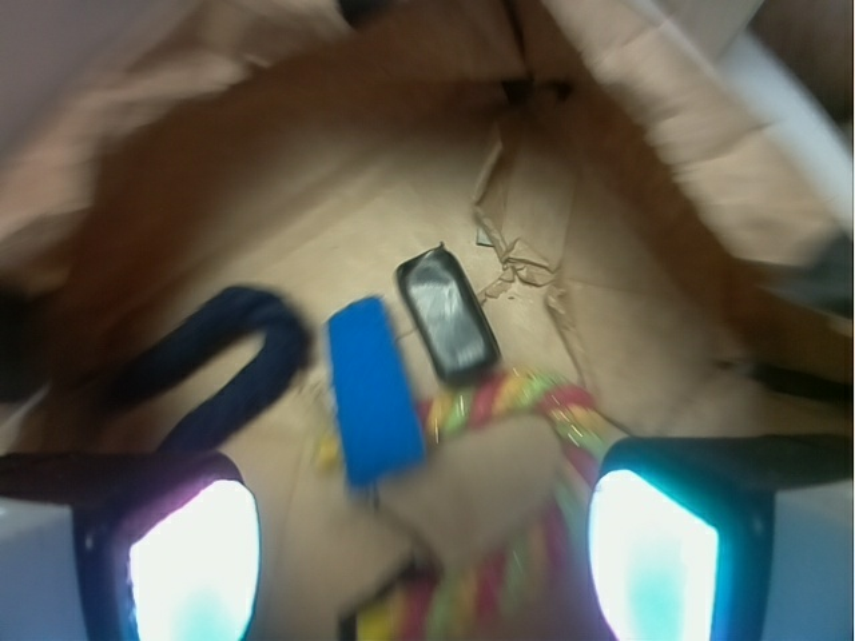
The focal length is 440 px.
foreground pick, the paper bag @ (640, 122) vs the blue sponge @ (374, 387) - The paper bag.
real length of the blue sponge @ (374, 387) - 6.7cm.
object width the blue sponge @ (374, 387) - 2.8cm.
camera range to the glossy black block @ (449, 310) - 15.6cm.
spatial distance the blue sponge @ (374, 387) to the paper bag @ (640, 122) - 11.4cm.
